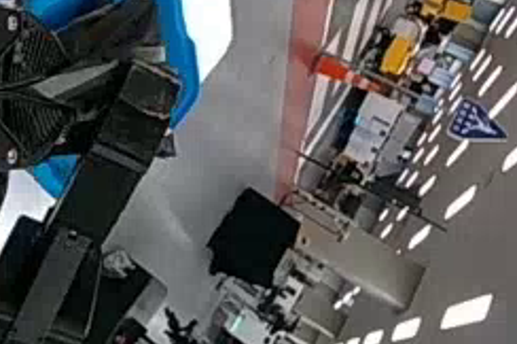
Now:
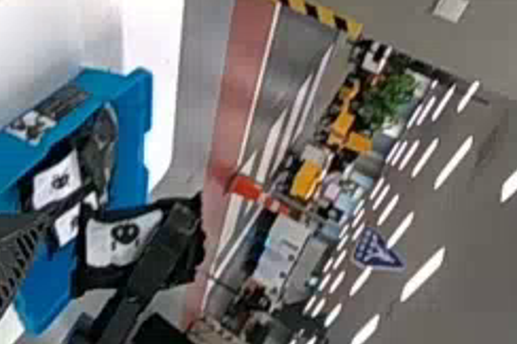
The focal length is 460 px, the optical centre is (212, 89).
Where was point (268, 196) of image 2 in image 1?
[356, 74]
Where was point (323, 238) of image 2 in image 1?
[416, 113]
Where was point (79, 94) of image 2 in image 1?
out of view
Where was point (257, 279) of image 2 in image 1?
[348, 154]
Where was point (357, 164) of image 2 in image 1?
[454, 36]
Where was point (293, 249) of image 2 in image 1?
[384, 125]
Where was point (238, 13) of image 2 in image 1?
out of view
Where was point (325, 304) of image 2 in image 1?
[418, 176]
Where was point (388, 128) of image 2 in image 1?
out of view
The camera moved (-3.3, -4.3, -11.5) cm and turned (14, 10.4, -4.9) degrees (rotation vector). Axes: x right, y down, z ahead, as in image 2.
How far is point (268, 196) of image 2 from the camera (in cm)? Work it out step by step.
Same point in image 1: (356, 74)
Lens distortion: small
With the camera's turn undone = (356, 74) rotated by (-14, -10.4, 4.9) degrees = (266, 195)
Parallax in x = 266 − 268 = -2 px, too small to triangulate
Depth ≈ 512.3 cm
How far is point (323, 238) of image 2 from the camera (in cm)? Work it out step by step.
Same point in image 1: (416, 113)
Lens distortion: small
With the camera's turn undone = (416, 113) rotated by (-14, -10.4, 4.9) degrees = (322, 238)
Parallax in x = 322 − 323 = -1 px, too small to triangulate
Depth ≈ 995.1 cm
